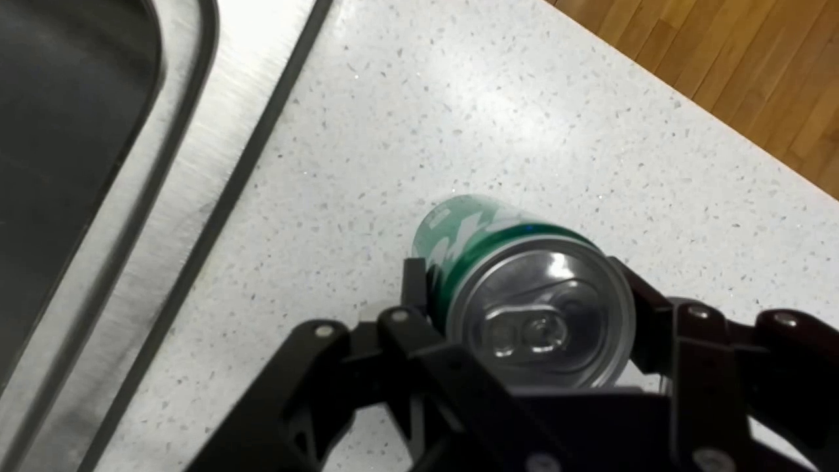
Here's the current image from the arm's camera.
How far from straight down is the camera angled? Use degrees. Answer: 11
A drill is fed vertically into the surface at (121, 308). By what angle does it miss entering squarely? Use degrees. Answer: 1
